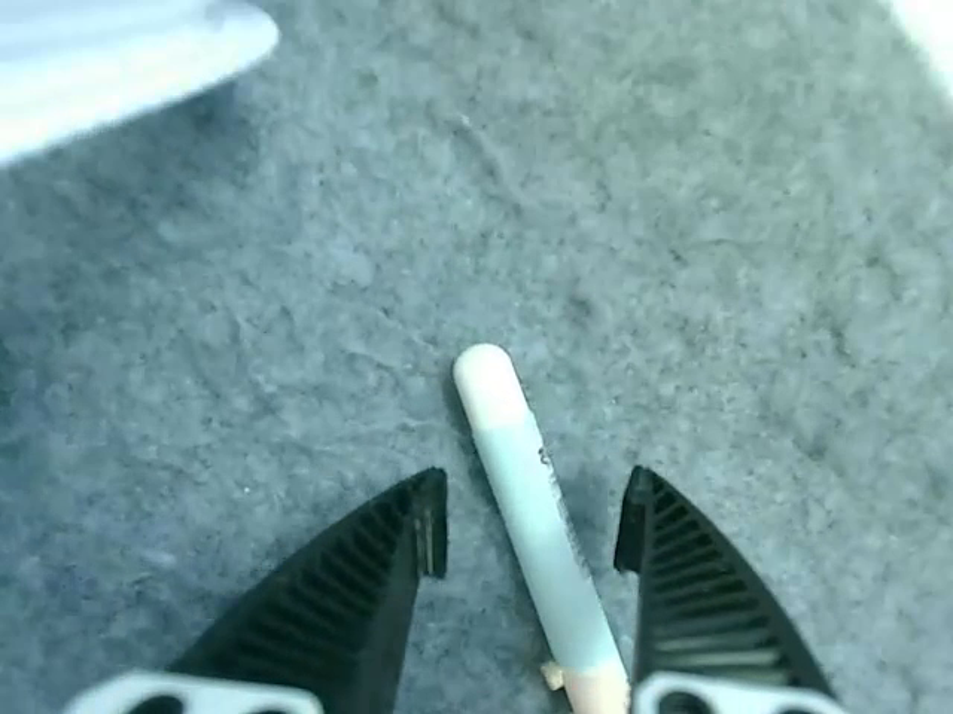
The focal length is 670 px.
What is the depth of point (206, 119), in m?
0.123
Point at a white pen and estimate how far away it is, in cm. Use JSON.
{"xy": [521, 475], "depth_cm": 12.4}
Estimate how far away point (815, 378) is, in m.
0.138
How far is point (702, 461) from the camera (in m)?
0.136
